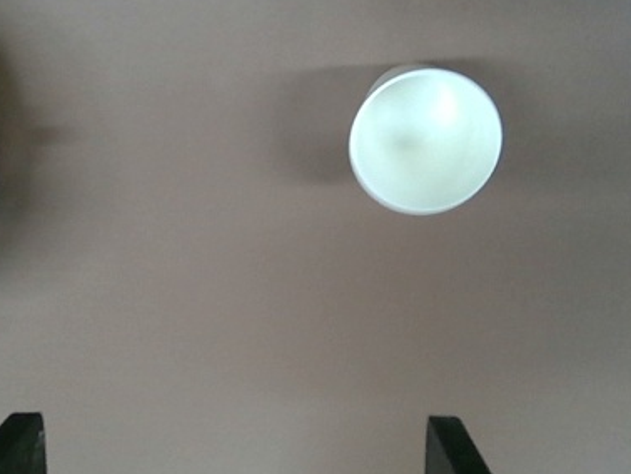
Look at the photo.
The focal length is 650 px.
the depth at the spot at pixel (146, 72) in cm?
Around 40.8 cm.
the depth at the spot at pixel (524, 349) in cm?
Around 48.3 cm.
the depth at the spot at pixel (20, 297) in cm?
Around 48.1 cm.
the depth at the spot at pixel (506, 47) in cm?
Around 39.5 cm.
